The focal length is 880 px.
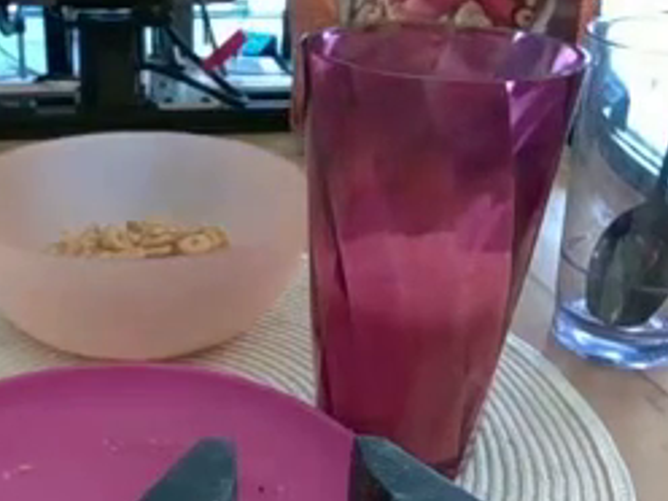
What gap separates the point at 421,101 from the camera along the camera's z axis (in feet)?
0.885

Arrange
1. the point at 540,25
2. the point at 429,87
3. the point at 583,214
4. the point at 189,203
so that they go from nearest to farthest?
the point at 429,87, the point at 583,214, the point at 189,203, the point at 540,25

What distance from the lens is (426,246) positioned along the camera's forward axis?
29.2cm

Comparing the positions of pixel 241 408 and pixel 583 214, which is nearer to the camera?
pixel 241 408

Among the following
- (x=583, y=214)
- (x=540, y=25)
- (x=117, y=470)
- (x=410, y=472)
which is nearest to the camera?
(x=410, y=472)

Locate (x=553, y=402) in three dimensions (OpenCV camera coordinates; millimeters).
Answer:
(95, 68, 394)

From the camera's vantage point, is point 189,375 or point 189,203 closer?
point 189,375

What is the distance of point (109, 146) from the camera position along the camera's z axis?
501 mm

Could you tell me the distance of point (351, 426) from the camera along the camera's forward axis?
1.097 feet

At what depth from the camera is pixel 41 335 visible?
1.277ft

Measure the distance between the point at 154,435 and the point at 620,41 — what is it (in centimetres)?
26.5

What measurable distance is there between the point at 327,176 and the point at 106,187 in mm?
241

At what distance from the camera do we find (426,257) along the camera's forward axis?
0.962 ft

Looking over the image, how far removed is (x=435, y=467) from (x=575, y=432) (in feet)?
0.242

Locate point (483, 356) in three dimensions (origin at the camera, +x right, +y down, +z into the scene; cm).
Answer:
(5.3, 3.9, 32.0)

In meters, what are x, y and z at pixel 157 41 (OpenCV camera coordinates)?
(-0.150, -0.174, 0.746)

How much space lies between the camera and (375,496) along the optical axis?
0.093 metres

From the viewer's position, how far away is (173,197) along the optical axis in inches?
19.93

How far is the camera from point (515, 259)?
306mm

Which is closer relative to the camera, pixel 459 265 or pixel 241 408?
pixel 459 265

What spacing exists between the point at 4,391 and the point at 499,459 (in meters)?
0.199

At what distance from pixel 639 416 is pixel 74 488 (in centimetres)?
24.4

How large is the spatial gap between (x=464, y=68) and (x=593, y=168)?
0.110 m
